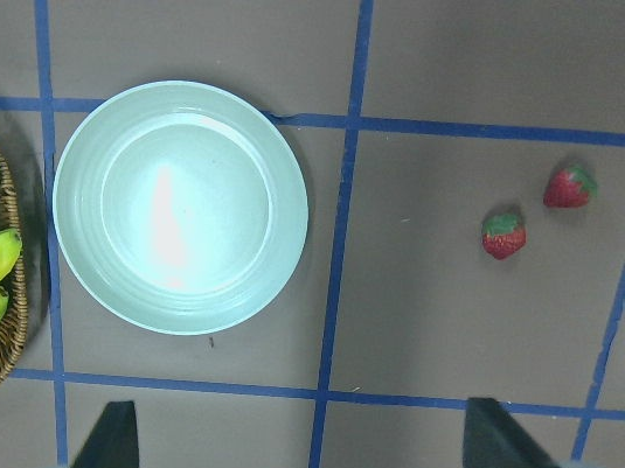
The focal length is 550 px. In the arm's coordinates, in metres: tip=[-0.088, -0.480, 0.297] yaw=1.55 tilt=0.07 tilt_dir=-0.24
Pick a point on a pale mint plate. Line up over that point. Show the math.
Pale mint plate: pixel (182, 204)
Going straight down, the gripper lands at: (288, 230)
Gap right in the image ≈ -0.084 m
Gap up in the image ≈ 0.019 m
Image right, in the arm's axes = (cos(yaw), sin(yaw)) = (cos(1.55), sin(1.55)) = (0.021, 1.000)
Image up, in the arm's axes = (-sin(yaw), cos(yaw)) = (-1.000, 0.021)
Move = gap right * image right + gap up * image up = -0.084 * (0.021, 1.000) + 0.019 * (-1.000, 0.021) = (-0.021, -0.084) m
Goal = tip + move = (-0.088, -0.480) + (-0.021, -0.084) = (-0.109, -0.564) m
Length of the move = sqrt((-0.021)^2 + (-0.084)^2) = 0.087 m
Lined up before the move (within 0.02 m)? 0.087 >= 0.02, so no
